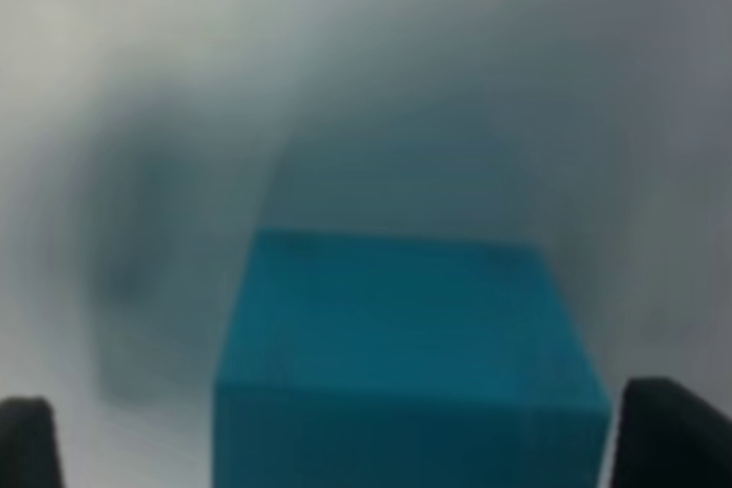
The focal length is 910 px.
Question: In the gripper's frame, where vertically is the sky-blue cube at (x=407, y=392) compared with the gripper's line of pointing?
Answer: Roughly 1.9 centimetres up.

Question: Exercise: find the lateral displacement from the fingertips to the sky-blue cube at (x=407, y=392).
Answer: Close to 0.8 centimetres to the right.

